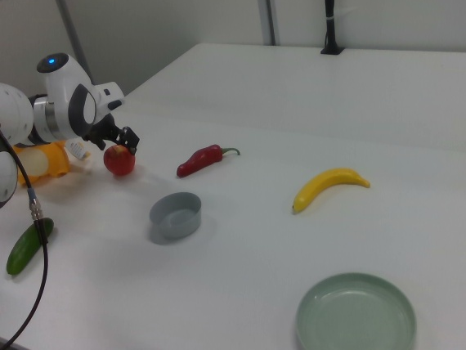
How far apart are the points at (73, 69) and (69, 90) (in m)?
0.051
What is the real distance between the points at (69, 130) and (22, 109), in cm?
22.5
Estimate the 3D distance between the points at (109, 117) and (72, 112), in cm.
19.4
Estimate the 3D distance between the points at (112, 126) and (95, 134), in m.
0.045
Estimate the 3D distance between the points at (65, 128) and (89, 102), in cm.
7.8
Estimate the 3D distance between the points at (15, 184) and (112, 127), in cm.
54.6
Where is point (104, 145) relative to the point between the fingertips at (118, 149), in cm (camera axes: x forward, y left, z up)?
0.8, 4.2, 1.1
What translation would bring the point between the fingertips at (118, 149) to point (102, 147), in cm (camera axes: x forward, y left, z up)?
0.2, 4.4, 0.4
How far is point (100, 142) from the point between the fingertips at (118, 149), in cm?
4.9
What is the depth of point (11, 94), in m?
0.787
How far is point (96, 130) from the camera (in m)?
1.188
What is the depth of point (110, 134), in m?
1.237
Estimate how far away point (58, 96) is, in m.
1.014
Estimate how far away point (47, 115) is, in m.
1.008
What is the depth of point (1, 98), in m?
0.755
